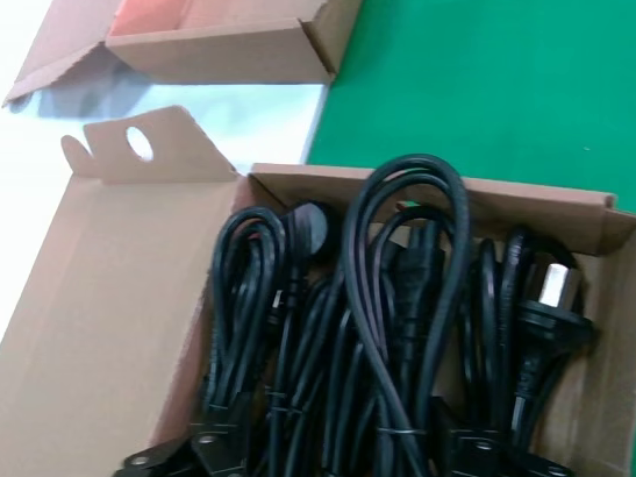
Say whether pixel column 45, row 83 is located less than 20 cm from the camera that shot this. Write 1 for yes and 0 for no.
0
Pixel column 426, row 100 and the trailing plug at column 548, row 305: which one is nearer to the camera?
The trailing plug at column 548, row 305 is closer.
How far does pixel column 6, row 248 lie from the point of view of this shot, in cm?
Its depth is about 40.8 cm.
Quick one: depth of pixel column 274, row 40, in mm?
286 mm from the camera.
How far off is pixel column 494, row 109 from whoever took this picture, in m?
Somewhere near 0.263 m.
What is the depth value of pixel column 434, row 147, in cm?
27.1 cm.
